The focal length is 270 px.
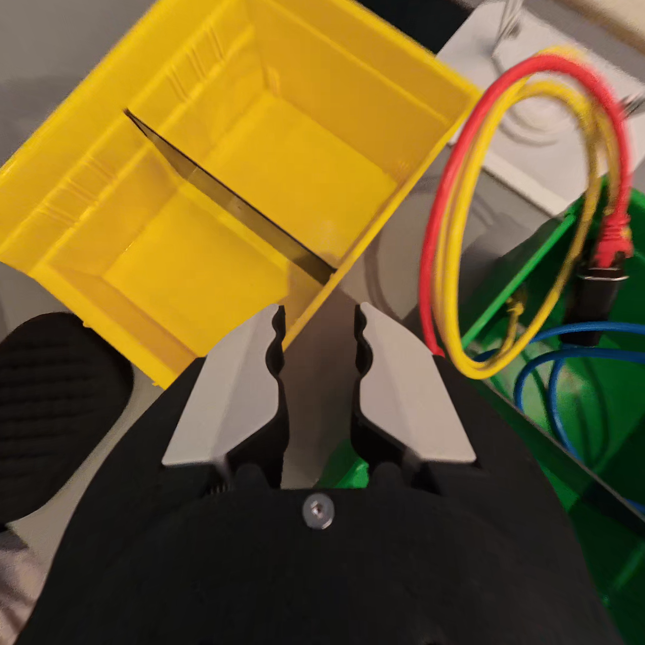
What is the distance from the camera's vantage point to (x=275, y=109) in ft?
0.926

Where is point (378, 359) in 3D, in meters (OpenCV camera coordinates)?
(0.019, 0.013, 0.092)

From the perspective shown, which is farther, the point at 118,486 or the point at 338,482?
the point at 338,482

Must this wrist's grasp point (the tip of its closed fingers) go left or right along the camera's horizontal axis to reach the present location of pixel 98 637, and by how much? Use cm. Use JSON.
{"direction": "left", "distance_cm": 3.0}

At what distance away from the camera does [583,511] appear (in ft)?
0.767

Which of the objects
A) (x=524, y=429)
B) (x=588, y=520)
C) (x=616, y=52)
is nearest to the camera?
(x=524, y=429)

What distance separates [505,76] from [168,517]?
15.9 cm

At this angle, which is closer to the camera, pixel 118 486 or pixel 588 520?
pixel 118 486

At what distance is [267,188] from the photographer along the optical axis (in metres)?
0.274

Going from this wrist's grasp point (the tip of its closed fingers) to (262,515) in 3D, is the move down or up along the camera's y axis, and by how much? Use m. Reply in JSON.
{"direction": "down", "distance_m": 0.042}

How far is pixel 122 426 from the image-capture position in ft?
0.841

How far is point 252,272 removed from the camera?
266 millimetres

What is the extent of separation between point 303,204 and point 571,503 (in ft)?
1.209

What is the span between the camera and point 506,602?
4.0 centimetres

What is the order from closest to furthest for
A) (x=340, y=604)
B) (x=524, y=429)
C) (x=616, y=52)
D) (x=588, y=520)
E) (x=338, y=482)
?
(x=340, y=604)
(x=338, y=482)
(x=524, y=429)
(x=588, y=520)
(x=616, y=52)

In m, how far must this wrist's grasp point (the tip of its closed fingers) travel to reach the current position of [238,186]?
0.204

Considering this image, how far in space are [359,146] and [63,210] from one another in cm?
25.9

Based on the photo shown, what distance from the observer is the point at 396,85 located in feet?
0.646

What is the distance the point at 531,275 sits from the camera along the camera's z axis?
254 mm

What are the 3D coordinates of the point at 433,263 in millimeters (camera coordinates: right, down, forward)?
(48, -26, 118)

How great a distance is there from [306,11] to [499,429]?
0.284 m

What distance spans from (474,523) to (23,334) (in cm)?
36.0

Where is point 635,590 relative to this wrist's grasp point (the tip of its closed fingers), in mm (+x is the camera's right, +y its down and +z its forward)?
(210, 185, 35)

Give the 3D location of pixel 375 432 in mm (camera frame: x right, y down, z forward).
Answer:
(13, 28, 69)

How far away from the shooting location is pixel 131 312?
24.7 centimetres

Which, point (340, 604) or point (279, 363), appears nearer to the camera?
point (340, 604)

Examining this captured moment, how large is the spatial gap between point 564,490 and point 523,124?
0.346m
